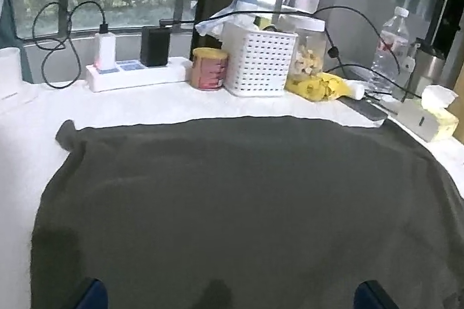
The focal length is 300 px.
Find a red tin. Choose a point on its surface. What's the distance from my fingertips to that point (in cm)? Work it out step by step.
Where the fingertips would meet: at (230, 277), depth ~ 13.1 cm
Red tin: at (209, 68), depth ~ 43.8 cm
Forward = object depth - fingertip depth = 43.8 - 13.1 = 30.7 cm
Right of the fingertips ~ -3.3 cm
Down from the fingertips ~ -23.5 cm
Straight-line distance = sqrt(forward**2 + right**2 + down**2) = sqrt(30.7**2 + (-3.3)**2 + (-23.5)**2) = 38.8 cm
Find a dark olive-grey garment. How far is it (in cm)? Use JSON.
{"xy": [234, 217], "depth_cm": 24.3}
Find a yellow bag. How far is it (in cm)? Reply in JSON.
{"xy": [320, 87], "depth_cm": 47.3}
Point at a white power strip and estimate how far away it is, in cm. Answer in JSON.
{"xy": [135, 74], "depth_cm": 42.2}
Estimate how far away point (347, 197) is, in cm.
28.8
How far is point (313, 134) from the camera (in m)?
0.365
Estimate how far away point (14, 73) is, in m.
0.340
